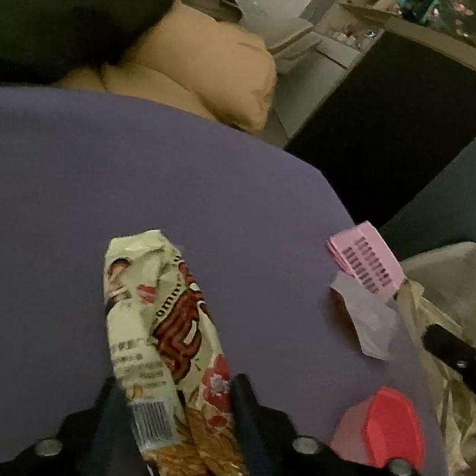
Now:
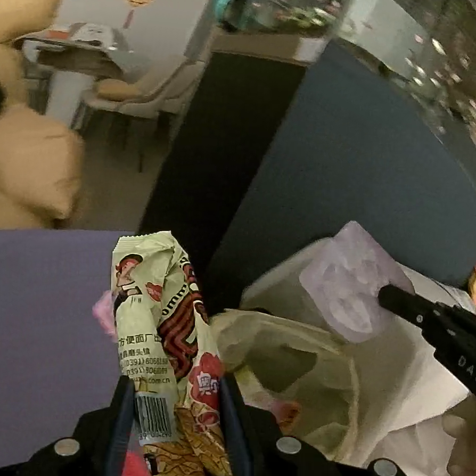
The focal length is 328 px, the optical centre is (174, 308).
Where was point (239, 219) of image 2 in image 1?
[423, 197]
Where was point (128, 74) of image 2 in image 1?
[247, 23]
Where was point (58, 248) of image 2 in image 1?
[266, 158]
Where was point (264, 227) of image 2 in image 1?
[436, 212]
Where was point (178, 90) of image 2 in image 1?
[294, 53]
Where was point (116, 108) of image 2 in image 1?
hidden
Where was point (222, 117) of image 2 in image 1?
[404, 96]
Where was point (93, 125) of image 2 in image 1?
hidden
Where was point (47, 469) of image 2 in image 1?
on the gripper
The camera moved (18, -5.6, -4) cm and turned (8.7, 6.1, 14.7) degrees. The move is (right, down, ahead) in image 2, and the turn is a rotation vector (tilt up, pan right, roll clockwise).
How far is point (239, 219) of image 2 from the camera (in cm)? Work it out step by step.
In image 1: (423, 197)
Lens distortion: too large to triangulate
Depth ≈ 45.1 cm
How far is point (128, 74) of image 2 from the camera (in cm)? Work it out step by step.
In image 1: (247, 23)
Lens distortion: too large to triangulate
Depth ≈ 191.8 cm
